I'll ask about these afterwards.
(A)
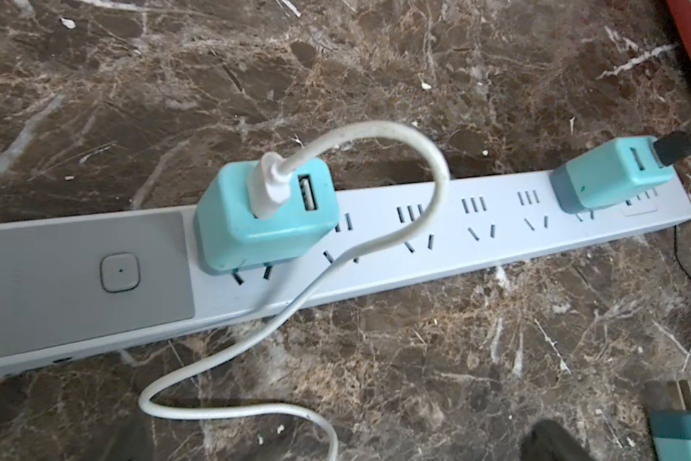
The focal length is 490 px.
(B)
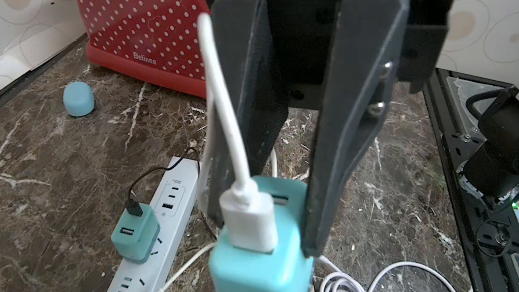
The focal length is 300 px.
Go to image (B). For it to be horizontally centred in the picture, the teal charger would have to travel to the right.
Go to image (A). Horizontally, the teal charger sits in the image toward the right.
